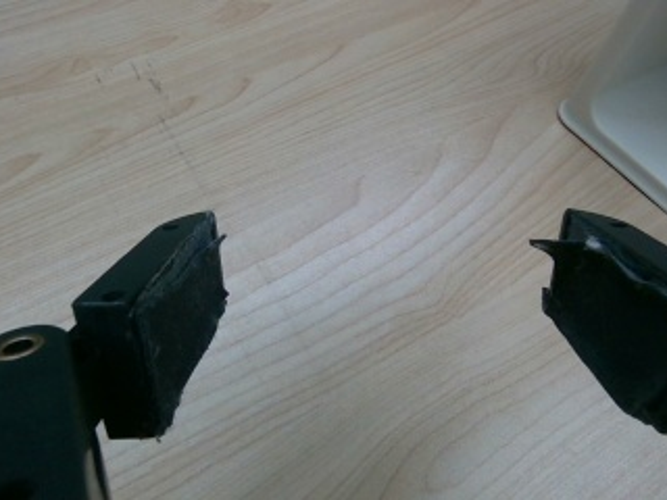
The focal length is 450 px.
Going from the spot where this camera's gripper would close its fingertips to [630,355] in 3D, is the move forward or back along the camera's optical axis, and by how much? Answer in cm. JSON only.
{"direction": "back", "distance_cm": 2.8}

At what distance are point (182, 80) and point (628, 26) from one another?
9.25 inches

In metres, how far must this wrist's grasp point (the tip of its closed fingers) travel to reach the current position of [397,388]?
0.091

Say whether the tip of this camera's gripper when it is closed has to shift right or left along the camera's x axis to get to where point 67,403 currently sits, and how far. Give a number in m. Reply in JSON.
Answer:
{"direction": "left", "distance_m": 0.044}

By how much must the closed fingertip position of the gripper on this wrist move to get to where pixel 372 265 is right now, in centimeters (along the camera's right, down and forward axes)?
(0.7, 1.2, 9.5)

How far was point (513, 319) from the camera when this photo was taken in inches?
7.47

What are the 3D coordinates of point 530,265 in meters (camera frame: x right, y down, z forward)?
(0.091, 0.007, 0.203)

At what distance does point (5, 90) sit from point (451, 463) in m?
0.291

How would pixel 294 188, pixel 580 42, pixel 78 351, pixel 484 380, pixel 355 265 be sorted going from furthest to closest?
pixel 580 42 > pixel 294 188 > pixel 355 265 > pixel 484 380 > pixel 78 351

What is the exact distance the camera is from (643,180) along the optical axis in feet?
0.732

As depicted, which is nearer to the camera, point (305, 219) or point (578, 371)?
point (578, 371)

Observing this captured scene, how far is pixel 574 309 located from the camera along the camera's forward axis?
9.5 cm

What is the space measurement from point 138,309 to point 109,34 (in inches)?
10.81

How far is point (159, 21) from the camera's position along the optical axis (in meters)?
0.291

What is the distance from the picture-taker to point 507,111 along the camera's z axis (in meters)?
0.255

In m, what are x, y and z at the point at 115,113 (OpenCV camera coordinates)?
(-0.116, -0.073, 0.247)

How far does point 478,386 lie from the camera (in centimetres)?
17.6

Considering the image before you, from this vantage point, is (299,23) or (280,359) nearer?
(280,359)

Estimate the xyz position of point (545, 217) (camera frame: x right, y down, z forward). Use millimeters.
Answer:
(104, -16, 217)

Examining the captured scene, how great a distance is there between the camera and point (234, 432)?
16.7cm

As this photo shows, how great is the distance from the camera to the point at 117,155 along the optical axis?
23.3 centimetres

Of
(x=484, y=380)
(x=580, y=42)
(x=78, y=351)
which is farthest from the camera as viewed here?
(x=580, y=42)

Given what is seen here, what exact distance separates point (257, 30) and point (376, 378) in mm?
229

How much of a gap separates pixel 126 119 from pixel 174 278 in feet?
0.636

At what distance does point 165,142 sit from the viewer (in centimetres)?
23.8

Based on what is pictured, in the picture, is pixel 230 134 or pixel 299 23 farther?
pixel 299 23
